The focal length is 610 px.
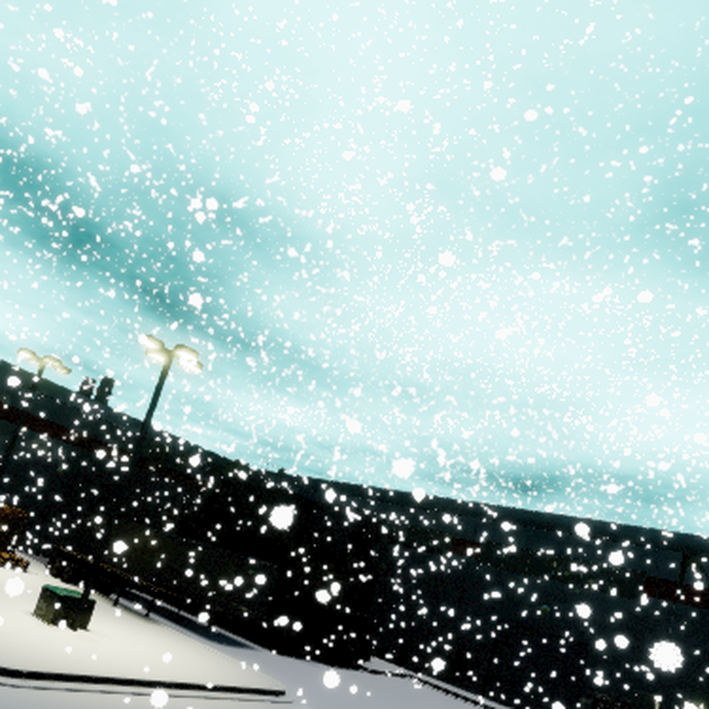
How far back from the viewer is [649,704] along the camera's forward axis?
27594mm

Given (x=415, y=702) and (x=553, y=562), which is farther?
(x=553, y=562)

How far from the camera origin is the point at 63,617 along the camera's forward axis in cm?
1768

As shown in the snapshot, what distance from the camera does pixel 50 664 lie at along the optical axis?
13197 millimetres

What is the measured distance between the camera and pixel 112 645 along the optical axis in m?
17.2

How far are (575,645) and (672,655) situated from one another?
32.6 meters

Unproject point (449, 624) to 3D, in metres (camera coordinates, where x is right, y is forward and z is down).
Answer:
(5.63, 34.77, 16.46)

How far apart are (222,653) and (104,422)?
24.7m

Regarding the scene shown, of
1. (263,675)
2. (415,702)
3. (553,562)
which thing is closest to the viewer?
(263,675)

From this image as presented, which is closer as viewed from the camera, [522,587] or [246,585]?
[246,585]

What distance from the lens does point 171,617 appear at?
28.5 meters

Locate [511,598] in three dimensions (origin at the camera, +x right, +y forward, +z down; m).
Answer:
(8.92, 33.72, 14.24)

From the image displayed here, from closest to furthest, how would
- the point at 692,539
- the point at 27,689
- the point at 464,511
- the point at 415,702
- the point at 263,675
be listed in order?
the point at 27,689, the point at 263,675, the point at 415,702, the point at 692,539, the point at 464,511

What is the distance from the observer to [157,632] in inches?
858

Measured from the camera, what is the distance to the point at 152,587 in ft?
78.2

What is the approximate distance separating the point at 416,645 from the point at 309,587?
10885mm

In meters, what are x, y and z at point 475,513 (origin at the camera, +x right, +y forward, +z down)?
(7.43, 37.28, 10.23)

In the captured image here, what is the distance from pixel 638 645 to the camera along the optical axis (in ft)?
95.9

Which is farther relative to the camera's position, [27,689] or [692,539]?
[692,539]

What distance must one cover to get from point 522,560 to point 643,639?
23.8 feet

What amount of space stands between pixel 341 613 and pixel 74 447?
22.4 metres

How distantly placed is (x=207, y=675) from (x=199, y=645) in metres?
5.04

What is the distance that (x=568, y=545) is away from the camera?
33.5 metres
